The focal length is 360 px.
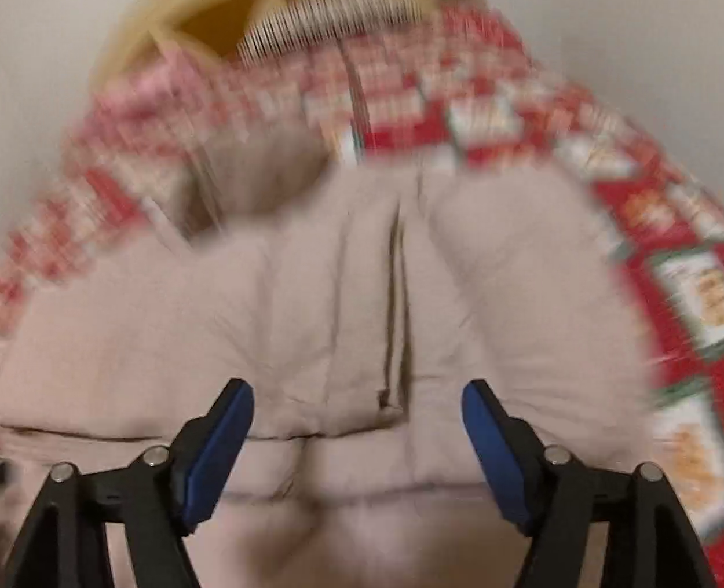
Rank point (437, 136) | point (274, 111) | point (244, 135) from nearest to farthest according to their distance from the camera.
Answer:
point (244, 135)
point (437, 136)
point (274, 111)

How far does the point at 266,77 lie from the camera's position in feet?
2.570

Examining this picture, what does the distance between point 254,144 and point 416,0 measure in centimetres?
139.0

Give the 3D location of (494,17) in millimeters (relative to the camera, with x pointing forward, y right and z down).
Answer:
(991, 516, -1069)

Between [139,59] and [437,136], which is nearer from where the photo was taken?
[437,136]

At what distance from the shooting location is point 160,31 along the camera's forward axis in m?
1.052

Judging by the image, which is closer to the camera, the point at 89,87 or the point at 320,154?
the point at 320,154

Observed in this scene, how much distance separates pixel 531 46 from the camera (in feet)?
3.930

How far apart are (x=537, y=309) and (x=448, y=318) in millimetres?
50

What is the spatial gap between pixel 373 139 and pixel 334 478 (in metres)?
0.343

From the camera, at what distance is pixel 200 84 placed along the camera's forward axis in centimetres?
106.0

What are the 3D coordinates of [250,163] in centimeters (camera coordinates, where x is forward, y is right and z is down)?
(23.2, -7.9, -9.3)

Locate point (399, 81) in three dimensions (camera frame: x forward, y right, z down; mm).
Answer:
(508, 63, -349)

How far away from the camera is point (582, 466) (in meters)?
0.066

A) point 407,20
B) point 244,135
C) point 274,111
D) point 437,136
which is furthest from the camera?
point 407,20

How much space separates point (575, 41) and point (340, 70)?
1.191m

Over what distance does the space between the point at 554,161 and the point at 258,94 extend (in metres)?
0.643

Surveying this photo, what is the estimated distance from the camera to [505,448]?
7.8 cm

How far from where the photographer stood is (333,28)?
3.010ft

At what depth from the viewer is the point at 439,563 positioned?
102 mm

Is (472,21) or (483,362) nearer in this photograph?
(483,362)

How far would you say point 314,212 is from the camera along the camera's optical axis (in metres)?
0.265

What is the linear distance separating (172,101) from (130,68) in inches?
23.51
